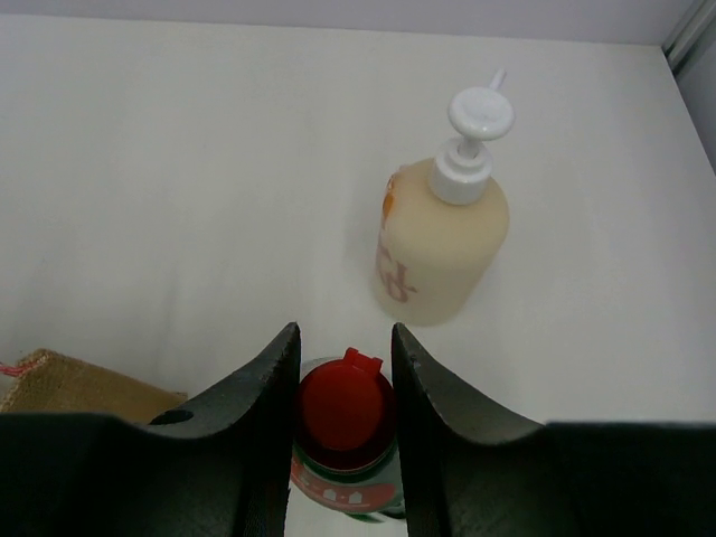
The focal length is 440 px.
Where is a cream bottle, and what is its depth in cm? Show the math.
Position in the image: (445, 215)
Endpoints: (387, 187), (506, 203)
Span in the image = √((506 - 387)² + (203 - 187)²) = 120 px
True span ≈ 6.9 cm
Depth = focal length · true span / span in the image = 440 · 6.9 / 120 = 25.3 cm
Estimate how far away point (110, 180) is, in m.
0.402
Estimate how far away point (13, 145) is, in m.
0.416
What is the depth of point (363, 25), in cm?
50.6
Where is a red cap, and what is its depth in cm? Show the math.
Position in the image: (347, 402)
Endpoints: (344, 469), (348, 349)
Span in the image = √((348 - 344)² + (469 - 349)²) = 120 px
True span ≈ 3.1 cm
Depth = focal length · true span / span in the image = 440 · 3.1 / 120 = 11.4 cm
